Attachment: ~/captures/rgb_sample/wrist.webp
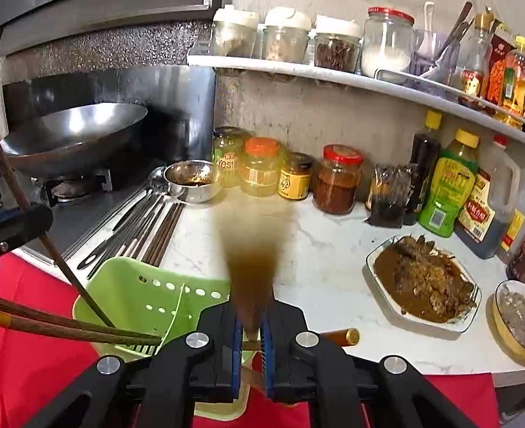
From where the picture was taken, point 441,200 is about 21in away.
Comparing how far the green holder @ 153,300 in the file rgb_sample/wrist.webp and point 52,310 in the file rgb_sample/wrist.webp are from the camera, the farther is point 52,310 in the file rgb_sample/wrist.webp.
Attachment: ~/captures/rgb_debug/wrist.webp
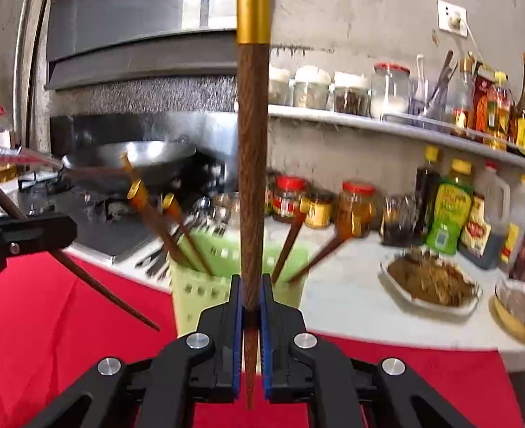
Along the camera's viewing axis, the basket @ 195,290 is 11in out.
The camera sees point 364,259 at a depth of 23in.
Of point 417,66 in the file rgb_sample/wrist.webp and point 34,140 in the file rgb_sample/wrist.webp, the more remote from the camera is point 34,140 in the file rgb_sample/wrist.webp.
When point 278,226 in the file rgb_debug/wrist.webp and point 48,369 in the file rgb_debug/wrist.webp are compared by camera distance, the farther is point 278,226 in the file rgb_debug/wrist.webp.
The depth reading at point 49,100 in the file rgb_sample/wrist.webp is 27in.
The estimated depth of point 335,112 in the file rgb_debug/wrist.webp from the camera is 22in.
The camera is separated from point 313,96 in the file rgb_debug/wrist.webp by 23in.
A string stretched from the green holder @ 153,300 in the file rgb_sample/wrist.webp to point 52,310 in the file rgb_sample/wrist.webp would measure 8in.
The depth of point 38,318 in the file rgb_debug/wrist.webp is 12in.
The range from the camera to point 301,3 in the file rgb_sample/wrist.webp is 18in.
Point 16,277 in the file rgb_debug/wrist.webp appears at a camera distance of 15in.
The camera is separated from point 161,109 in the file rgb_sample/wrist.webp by 25in.
